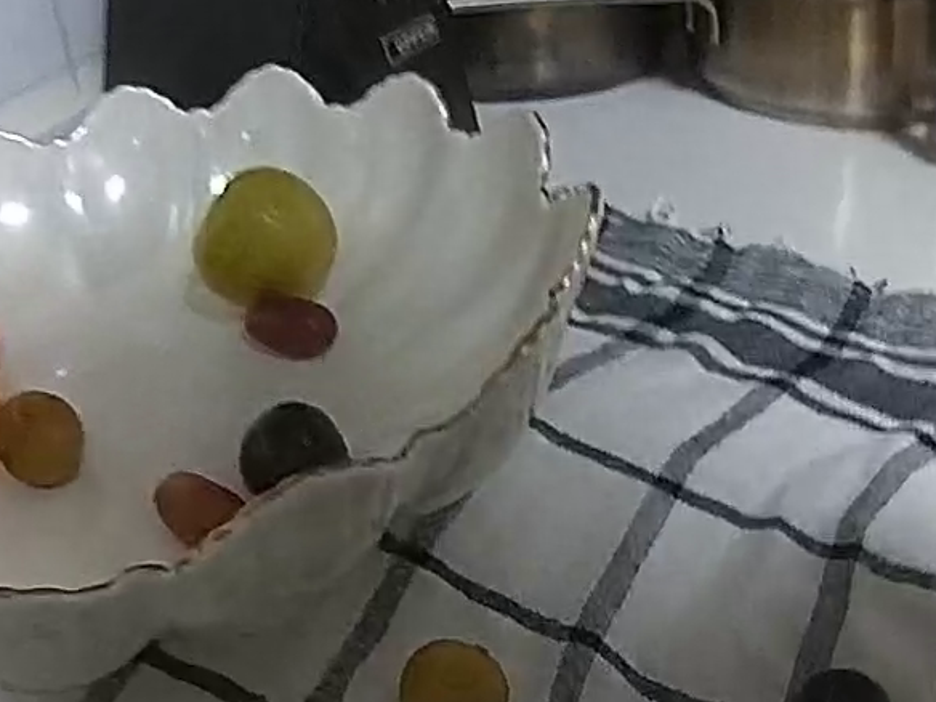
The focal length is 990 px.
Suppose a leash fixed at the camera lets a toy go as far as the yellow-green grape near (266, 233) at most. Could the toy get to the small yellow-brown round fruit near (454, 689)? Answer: Yes.
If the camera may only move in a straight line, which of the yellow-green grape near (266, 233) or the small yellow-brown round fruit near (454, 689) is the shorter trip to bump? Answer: The small yellow-brown round fruit.
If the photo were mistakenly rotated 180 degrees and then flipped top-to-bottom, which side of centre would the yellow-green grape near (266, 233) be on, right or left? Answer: Right.
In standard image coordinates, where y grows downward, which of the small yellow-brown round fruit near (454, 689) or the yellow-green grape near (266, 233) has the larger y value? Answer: The small yellow-brown round fruit.
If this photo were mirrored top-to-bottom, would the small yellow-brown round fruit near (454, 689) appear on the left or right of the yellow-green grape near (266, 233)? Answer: Right.
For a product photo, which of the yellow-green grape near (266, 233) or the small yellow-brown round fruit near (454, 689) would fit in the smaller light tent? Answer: The small yellow-brown round fruit.
